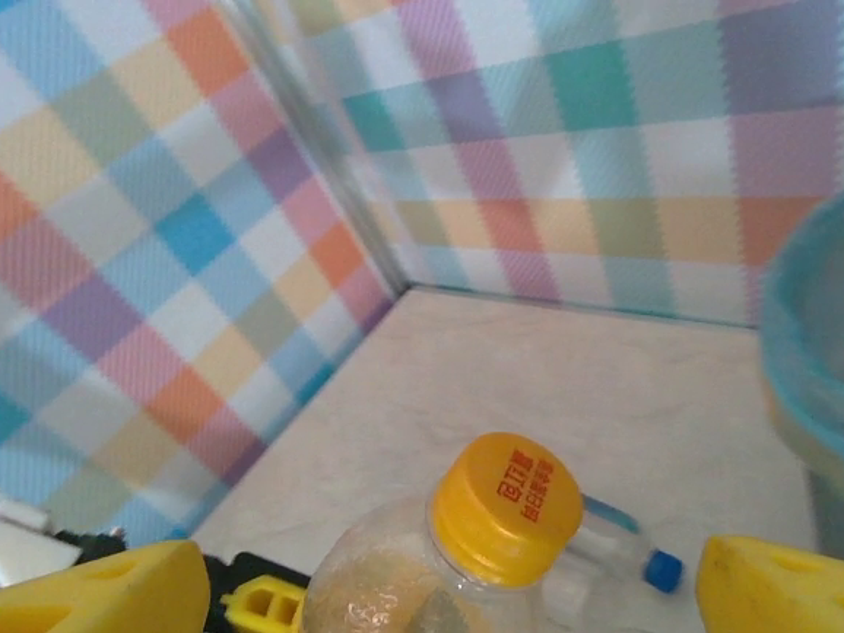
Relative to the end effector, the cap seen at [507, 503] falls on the right.
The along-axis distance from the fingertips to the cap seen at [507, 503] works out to 24 mm.
